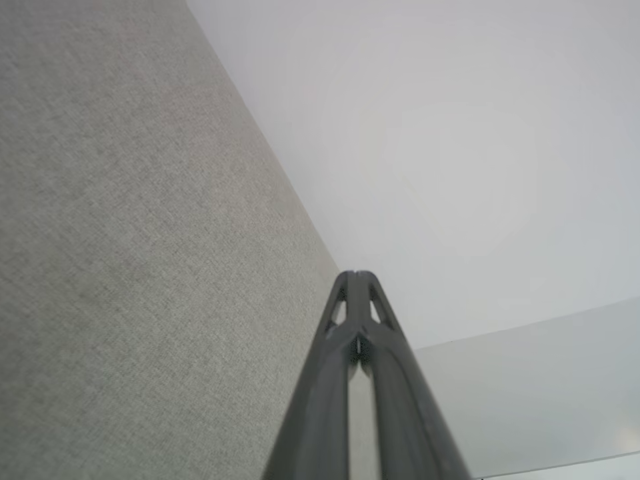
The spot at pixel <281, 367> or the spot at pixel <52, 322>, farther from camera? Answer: The spot at pixel <281, 367>
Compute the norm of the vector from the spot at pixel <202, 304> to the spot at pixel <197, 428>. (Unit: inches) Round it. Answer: 3 inches
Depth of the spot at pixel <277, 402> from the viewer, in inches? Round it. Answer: 9 inches
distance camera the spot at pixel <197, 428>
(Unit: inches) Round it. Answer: 7 inches
